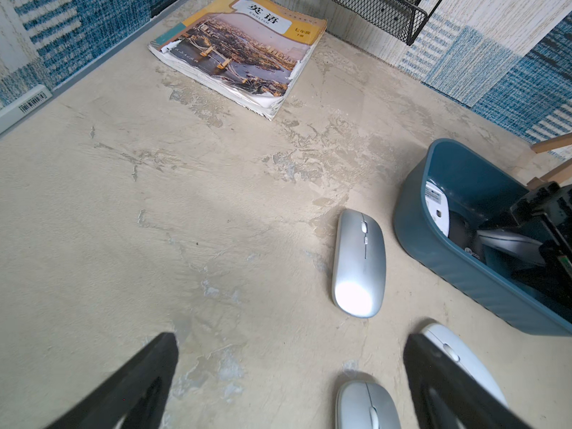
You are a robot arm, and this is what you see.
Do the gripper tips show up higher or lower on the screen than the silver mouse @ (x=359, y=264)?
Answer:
lower
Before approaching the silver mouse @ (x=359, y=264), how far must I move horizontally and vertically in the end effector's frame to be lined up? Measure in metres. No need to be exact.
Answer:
right 0.06 metres and down 0.06 metres
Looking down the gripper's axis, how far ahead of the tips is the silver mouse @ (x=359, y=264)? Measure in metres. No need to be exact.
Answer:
approximately 0.12 metres
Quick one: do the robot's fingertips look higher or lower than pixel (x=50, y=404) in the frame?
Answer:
higher
